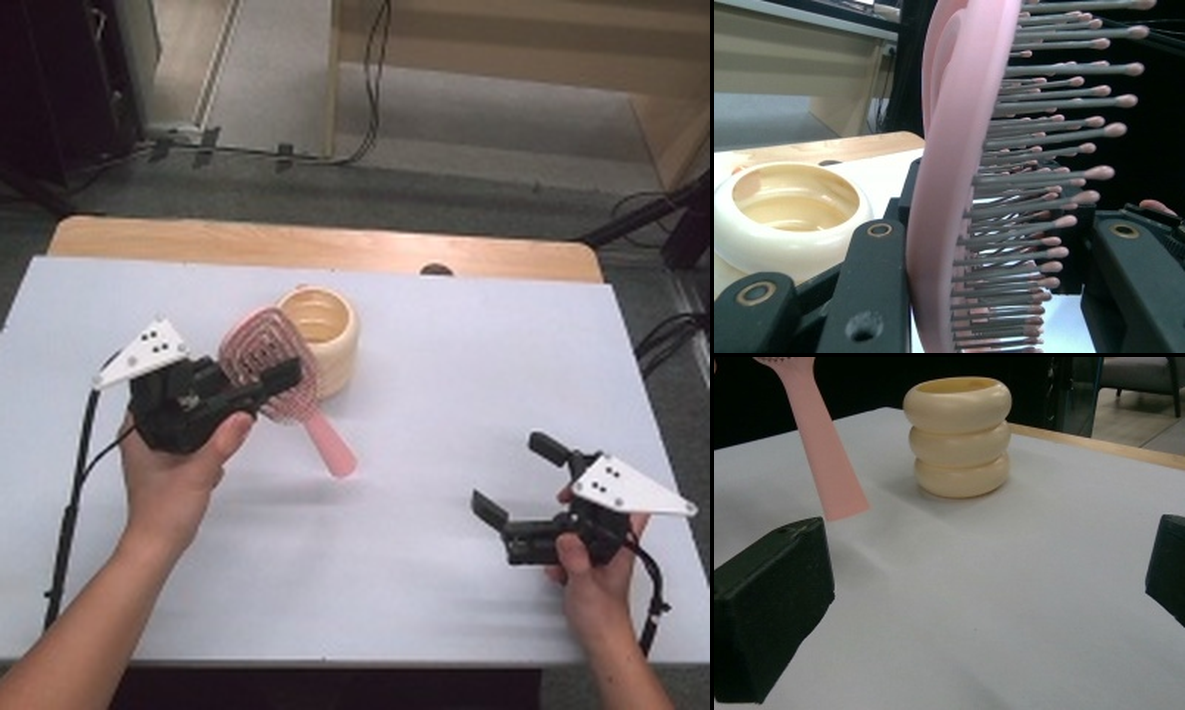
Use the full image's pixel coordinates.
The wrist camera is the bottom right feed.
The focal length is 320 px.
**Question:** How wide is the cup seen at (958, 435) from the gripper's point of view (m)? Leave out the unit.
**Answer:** 0.098

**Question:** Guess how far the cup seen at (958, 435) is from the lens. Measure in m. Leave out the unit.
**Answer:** 0.288

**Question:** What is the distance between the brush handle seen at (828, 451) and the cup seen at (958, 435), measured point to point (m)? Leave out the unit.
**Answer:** 0.118

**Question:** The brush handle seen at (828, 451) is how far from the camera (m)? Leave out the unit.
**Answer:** 0.214

